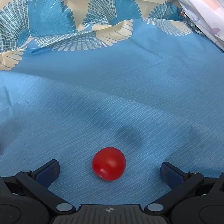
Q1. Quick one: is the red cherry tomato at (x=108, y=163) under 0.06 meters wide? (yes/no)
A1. yes

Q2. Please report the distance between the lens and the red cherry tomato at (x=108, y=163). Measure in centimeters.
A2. 13 centimeters.

